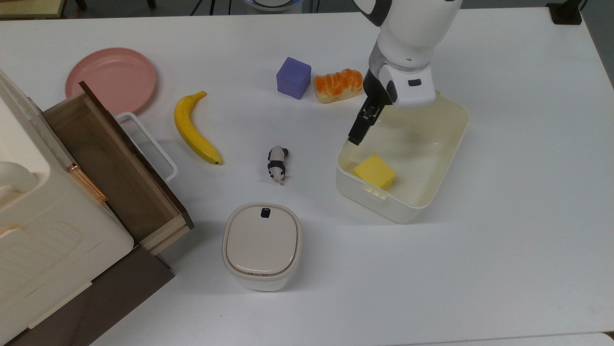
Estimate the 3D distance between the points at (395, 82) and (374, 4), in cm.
11.5
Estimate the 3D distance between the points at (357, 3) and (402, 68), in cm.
11.7
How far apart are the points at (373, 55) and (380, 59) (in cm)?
2.0
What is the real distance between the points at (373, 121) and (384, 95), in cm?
7.1
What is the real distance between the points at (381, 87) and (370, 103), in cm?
4.7
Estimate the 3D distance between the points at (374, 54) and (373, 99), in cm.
8.5
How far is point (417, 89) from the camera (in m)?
0.642
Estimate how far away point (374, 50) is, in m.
0.659
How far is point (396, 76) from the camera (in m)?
0.639
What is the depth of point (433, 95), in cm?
64.9
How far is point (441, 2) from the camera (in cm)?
53.9
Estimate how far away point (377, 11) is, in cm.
60.6
